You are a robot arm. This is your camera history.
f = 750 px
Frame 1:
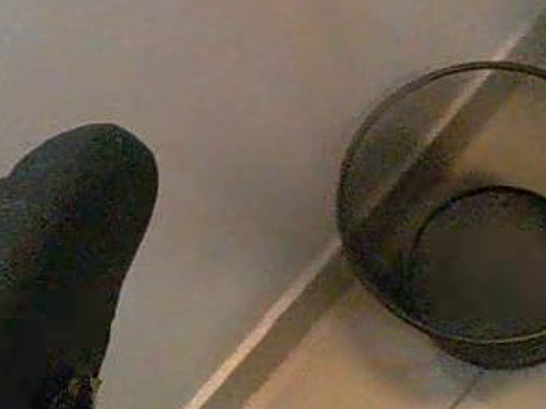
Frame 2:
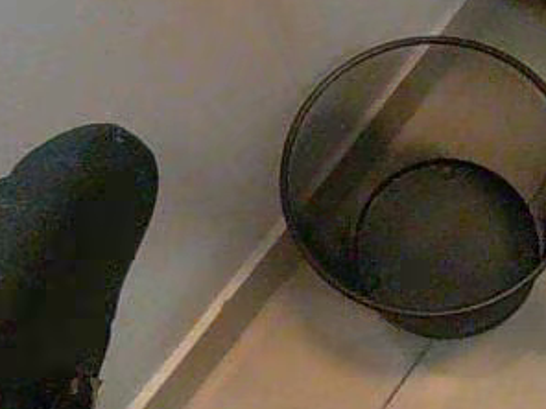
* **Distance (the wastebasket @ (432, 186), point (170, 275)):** 34 cm
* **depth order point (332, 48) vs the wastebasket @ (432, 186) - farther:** the wastebasket @ (432, 186)
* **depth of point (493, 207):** 85 cm
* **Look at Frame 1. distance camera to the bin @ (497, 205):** 88 cm
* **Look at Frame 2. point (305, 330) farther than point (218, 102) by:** 27 cm
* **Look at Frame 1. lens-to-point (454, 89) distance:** 78 cm
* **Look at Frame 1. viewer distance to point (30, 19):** 39 cm
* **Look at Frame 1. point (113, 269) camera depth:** 9 cm
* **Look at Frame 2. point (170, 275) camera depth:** 72 cm
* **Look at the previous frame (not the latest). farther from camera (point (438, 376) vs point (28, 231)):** point (438, 376)
